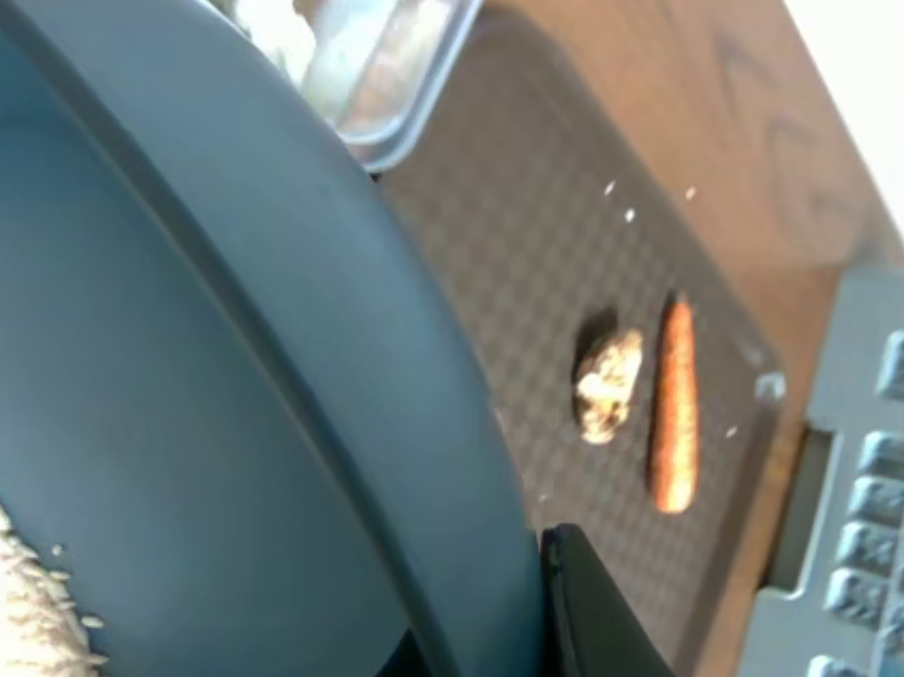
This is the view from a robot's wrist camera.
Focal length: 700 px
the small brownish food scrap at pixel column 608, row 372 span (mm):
64
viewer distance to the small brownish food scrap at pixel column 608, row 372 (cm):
37.8
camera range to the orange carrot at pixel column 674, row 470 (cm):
44.4
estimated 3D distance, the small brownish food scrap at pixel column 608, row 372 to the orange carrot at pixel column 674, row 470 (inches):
4.2
